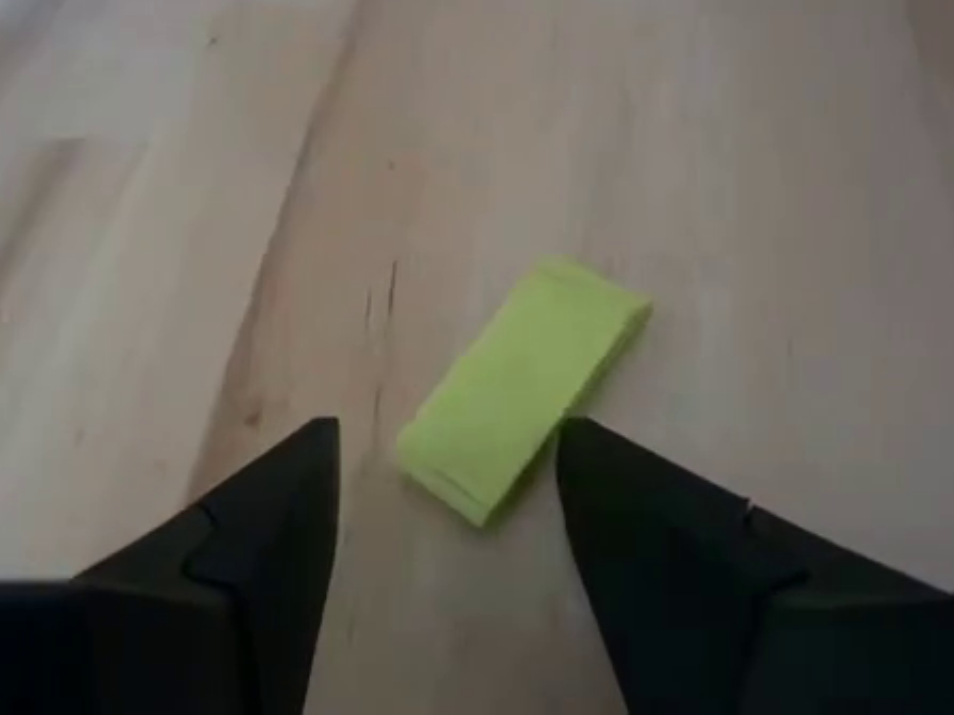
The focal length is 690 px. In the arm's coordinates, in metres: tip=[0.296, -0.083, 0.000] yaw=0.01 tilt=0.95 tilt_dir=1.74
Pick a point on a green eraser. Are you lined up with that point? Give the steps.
Green eraser: pixel (566, 323)
Spot straight below the gripper: (467, 475)
Error right in the image ≈ 0.019 m
Error up in the image ≈ 0.026 m
Image right, in the arm's axes = (cos(yaw), sin(yaw)) = (cos(0.01), sin(0.01)) = (1.000, 0.010)
Image up, in the arm's axes = (-sin(yaw), cos(yaw)) = (-0.010, 1.000)
Move = error right * image right + error up * image up = 0.019 * (1.000, 0.010) + 0.026 * (-0.010, 1.000) = (0.019, 0.026) m
Target = tip + move = (0.296, -0.083) + (0.019, 0.026) = (0.315, -0.057) m
Distance to move = sqrt(0.019^2 + 0.026^2) = 0.032 m
Lined up (within 0.02 m)? 0.032 >= 0.02, so no
